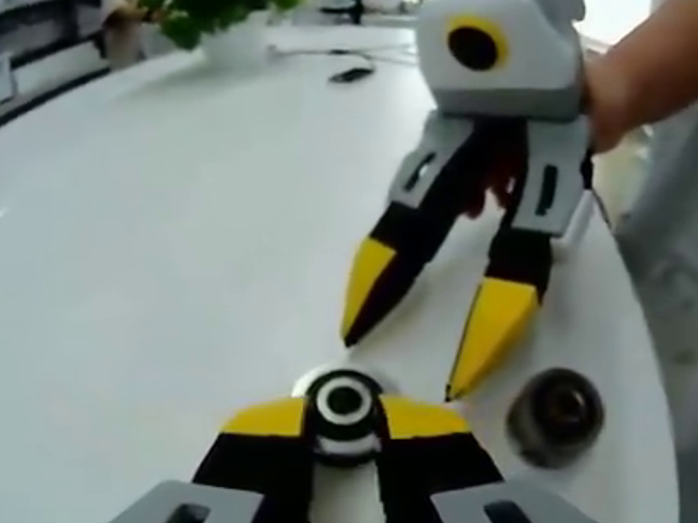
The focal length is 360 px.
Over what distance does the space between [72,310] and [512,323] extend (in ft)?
0.764

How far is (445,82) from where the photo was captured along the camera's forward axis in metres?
0.153

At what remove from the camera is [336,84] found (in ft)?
1.761

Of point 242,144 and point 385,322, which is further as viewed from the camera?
point 242,144

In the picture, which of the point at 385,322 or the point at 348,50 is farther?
the point at 348,50

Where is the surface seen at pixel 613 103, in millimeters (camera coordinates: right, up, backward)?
(166, 93, -166)

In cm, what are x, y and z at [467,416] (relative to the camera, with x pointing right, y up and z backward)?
(5.1, -6.7, -14.1)

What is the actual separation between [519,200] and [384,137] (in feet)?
0.810

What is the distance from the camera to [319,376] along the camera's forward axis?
0.138 m

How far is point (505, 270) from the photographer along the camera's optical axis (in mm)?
129

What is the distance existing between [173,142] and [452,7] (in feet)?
1.134

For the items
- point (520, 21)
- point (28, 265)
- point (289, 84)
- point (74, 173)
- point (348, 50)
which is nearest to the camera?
point (520, 21)

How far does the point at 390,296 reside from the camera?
0.170 metres

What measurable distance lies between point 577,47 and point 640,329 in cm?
16.5

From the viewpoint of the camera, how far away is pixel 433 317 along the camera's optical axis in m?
0.184

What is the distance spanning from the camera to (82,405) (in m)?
0.131

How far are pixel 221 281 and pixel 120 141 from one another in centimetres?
32.6

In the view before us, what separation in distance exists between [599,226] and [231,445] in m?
0.297

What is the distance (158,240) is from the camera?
227 mm

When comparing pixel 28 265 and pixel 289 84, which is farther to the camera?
pixel 289 84

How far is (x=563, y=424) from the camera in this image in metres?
0.115

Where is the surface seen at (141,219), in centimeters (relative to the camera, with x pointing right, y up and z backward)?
(-16.0, 3.0, -24.6)

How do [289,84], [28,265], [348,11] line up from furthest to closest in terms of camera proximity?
1. [348,11]
2. [289,84]
3. [28,265]
